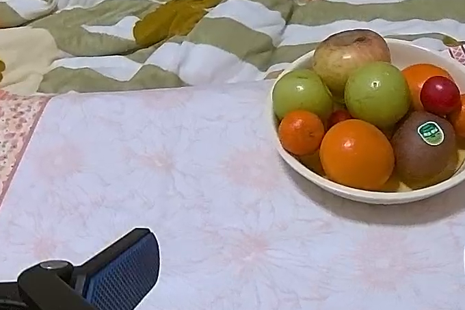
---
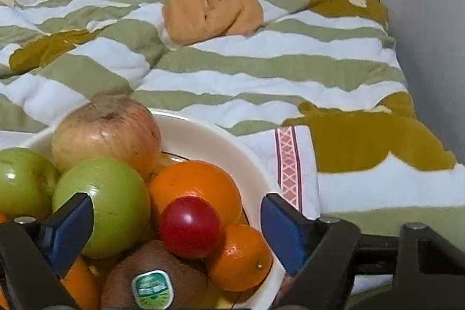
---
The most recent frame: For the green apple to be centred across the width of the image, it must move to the right.
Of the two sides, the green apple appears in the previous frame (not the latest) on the right.
